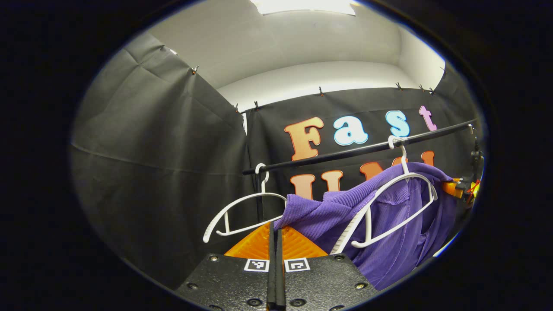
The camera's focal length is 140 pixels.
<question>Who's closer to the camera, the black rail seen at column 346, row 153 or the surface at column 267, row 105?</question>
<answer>The black rail seen at column 346, row 153</answer>
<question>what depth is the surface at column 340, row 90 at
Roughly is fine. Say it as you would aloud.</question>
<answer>Eight hundred ninety-one millimetres</answer>
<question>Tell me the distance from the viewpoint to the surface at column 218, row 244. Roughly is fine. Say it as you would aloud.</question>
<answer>Four hundred sixty-three millimetres</answer>
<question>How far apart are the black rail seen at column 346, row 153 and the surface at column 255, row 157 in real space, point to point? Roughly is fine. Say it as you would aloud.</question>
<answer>Seven hundred forty-seven millimetres</answer>
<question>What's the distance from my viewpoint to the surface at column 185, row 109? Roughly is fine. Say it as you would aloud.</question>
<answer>Four hundred eighty-four millimetres</answer>
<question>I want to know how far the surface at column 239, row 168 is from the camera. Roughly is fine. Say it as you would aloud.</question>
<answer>Eight hundred twenty-one millimetres</answer>
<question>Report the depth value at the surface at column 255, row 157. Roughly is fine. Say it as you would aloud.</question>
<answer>Nine hundred fifty-eight millimetres</answer>
